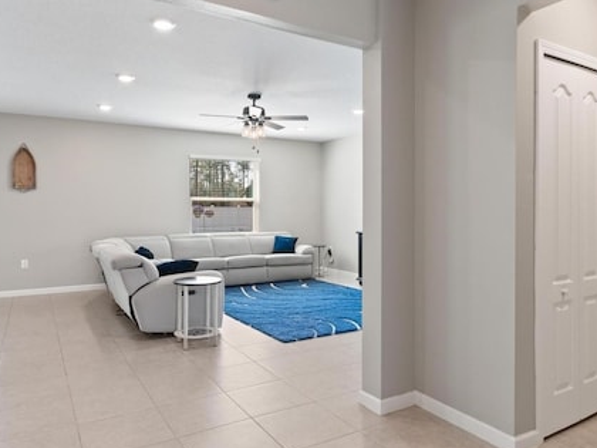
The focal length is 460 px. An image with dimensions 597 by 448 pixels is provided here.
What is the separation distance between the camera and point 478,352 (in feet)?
8.61

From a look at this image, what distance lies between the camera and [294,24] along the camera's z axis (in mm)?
2562

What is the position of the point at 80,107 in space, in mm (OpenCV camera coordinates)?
(-2984, -1598, 6214)

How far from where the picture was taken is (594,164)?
282cm

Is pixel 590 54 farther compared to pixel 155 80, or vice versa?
pixel 155 80

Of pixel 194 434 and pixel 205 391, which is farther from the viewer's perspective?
pixel 205 391

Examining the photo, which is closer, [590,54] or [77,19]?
[590,54]

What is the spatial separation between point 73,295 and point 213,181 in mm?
3012

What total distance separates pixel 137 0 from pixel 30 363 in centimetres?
300

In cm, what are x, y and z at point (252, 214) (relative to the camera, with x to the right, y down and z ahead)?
(-90, -20, 889)

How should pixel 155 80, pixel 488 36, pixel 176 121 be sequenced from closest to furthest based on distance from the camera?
pixel 488 36 → pixel 155 80 → pixel 176 121

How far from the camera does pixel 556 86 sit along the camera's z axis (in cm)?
258

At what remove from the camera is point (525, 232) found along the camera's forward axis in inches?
96.5

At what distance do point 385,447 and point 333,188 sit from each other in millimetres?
6923

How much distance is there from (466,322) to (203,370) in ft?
6.94

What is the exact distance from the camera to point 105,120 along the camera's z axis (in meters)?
7.09

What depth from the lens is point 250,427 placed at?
9.02 feet

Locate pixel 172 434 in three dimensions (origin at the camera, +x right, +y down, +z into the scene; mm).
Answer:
(-721, 1201, 2654)

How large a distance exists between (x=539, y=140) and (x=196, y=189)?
6.53 m

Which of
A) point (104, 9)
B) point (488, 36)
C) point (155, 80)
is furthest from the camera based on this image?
point (155, 80)

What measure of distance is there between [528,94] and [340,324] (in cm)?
333

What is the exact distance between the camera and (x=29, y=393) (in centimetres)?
324

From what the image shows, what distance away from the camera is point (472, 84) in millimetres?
2612
